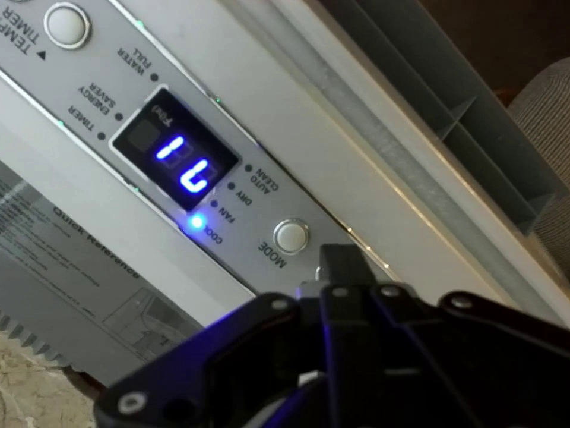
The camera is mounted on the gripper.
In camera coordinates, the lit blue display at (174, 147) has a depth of 166 mm.
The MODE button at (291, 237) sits 179 mm from the camera.
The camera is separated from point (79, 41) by 152 mm.
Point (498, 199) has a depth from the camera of 260 mm.
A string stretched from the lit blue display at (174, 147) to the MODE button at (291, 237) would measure 59 mm.
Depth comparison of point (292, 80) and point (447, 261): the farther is point (447, 261).
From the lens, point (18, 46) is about 151 mm away.
